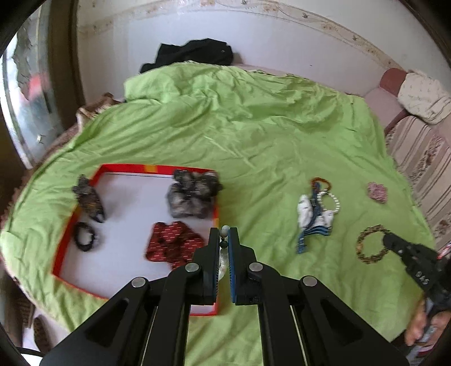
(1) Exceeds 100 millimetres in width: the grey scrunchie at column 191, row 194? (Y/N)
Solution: N
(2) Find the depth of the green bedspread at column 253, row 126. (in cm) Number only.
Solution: 52.2
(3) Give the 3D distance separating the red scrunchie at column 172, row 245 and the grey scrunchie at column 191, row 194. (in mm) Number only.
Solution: 86
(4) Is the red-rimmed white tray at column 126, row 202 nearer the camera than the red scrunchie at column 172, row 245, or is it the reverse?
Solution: red scrunchie
